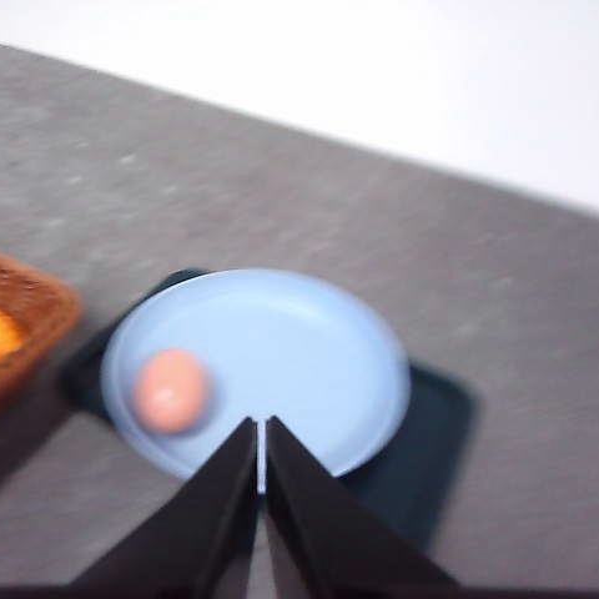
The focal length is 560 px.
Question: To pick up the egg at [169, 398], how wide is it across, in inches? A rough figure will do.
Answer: 2 inches

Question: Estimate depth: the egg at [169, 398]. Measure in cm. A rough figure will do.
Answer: 34 centimetres

